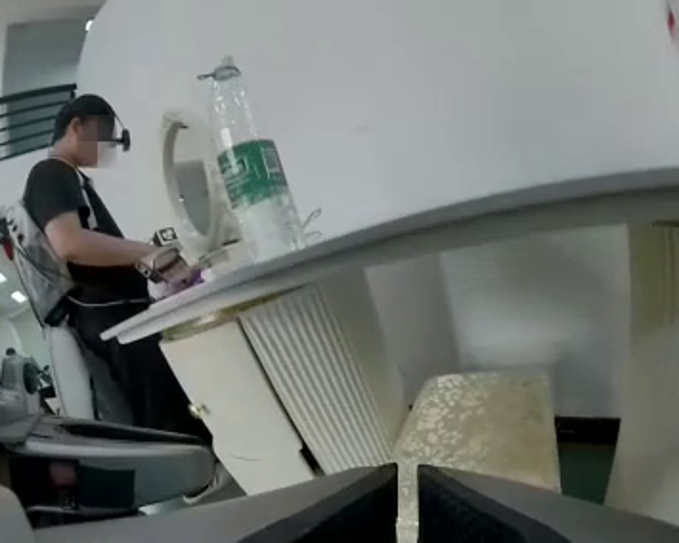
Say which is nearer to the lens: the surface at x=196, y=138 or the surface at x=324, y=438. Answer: the surface at x=324, y=438
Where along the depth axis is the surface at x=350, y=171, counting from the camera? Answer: approximately 82.9 cm
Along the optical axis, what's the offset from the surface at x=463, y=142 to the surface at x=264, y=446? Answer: approximately -21.7 cm
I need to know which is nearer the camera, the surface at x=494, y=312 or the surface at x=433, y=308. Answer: the surface at x=494, y=312
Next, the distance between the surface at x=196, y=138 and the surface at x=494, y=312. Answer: approximately 144.9 cm
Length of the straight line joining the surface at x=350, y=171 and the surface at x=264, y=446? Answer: approximately 70.9 cm
